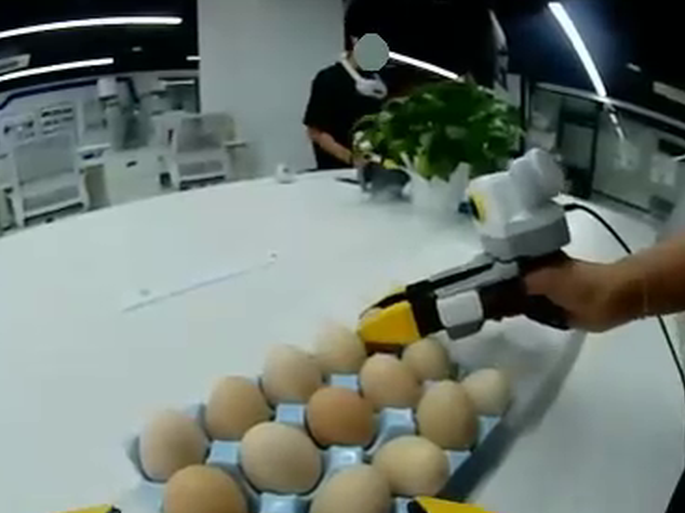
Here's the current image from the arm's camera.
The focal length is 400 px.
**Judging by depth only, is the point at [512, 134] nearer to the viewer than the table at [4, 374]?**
no

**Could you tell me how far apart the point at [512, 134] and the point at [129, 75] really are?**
Roughly 654.4 cm.

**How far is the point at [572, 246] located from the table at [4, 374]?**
roughly 103.6 cm

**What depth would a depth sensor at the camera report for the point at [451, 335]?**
It's about 28.3 cm away.

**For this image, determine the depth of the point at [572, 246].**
Roughly 81.5 cm from the viewpoint.

